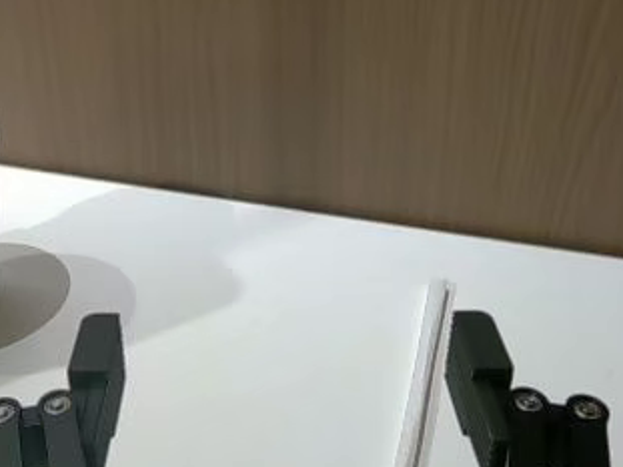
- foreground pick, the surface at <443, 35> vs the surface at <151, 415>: The surface at <151, 415>
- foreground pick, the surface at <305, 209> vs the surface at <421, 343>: The surface at <421, 343>
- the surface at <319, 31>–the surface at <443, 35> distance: 63 millimeters
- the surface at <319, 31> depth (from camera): 405 millimeters
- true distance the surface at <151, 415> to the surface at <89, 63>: 219 millimeters
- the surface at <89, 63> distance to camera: 445 millimeters
